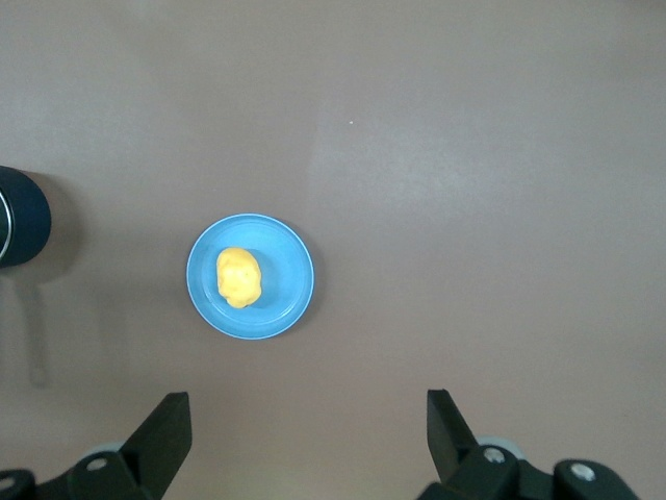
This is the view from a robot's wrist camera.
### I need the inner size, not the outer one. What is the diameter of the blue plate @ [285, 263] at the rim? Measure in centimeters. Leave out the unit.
17.9

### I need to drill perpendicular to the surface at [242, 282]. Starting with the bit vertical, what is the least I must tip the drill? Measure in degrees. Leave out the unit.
10

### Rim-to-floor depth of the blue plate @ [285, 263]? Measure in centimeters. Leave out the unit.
1.4

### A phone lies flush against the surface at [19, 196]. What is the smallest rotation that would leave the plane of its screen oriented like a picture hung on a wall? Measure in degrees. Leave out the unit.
5

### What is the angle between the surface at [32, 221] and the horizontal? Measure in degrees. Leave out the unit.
85

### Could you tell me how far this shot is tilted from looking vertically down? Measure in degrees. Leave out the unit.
7

